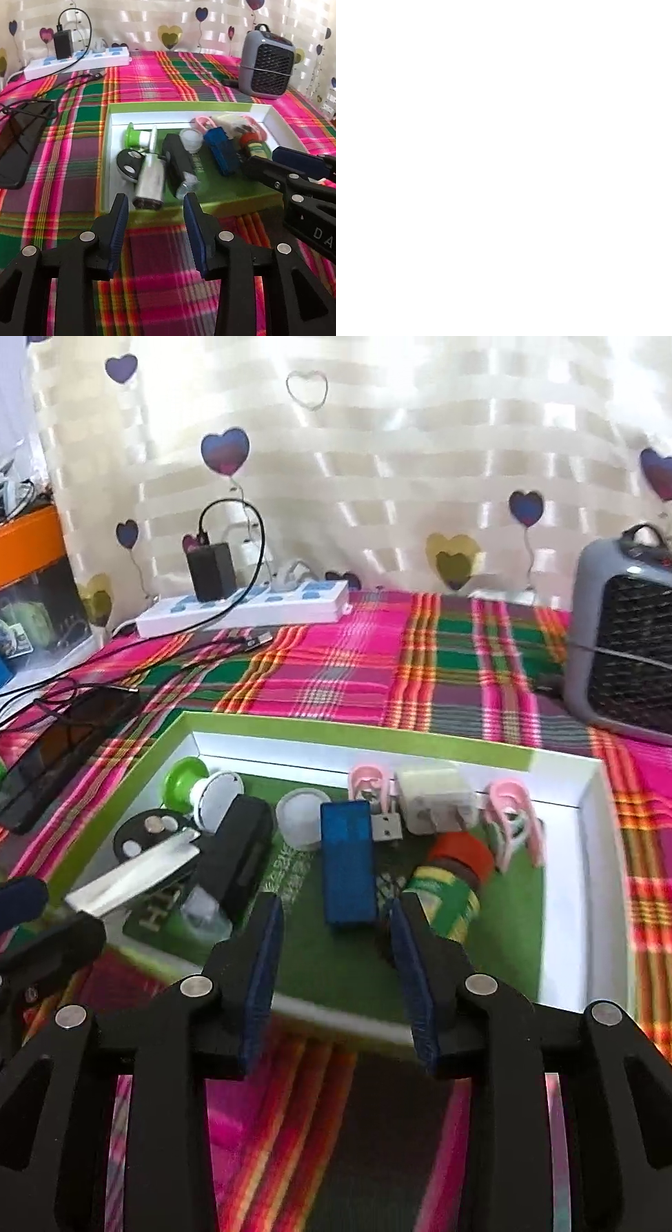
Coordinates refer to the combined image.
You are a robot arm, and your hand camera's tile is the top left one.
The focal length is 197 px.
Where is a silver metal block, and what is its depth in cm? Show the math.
Pixel: (151, 183)
Edges: (137, 179), (164, 184)
Apparent size = sqrt((164 - 137)**2 + (184 - 179)**2) = 27 px
Physical size ~ 2.2 cm
Depth = focal length * physical size / apparent size = 197 * 2.2 / 27 = 16.1 cm
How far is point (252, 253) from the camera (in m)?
0.07
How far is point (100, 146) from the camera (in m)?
0.23
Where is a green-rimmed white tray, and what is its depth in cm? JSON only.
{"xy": [186, 107], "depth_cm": 24.9}
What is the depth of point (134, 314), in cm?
10.8
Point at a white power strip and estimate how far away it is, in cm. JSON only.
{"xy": [78, 65], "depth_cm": 38.8}
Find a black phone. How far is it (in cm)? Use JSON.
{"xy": [17, 142], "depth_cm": 21.6}
